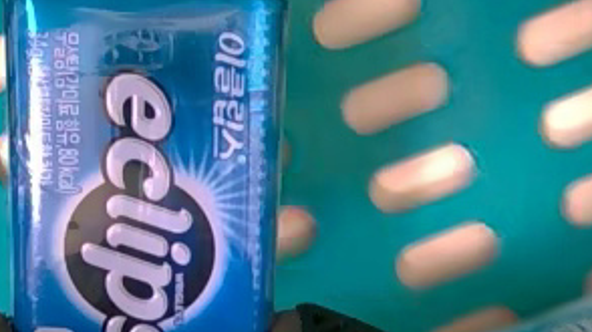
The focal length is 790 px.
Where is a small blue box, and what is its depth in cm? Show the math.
Position in the image: (143, 97)
Opposite edges: (13, 246), (272, 251)
Apparent span = sqrt((272 - 13)^2 + (251 - 246)^2) = 259 px
Actual span: about 3.8 cm
Distance = focal length * actual span / apparent span = 790 * 3.8 / 259 = 11.6 cm
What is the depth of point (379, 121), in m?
0.163
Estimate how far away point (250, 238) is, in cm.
11.3
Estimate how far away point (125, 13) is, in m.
0.107
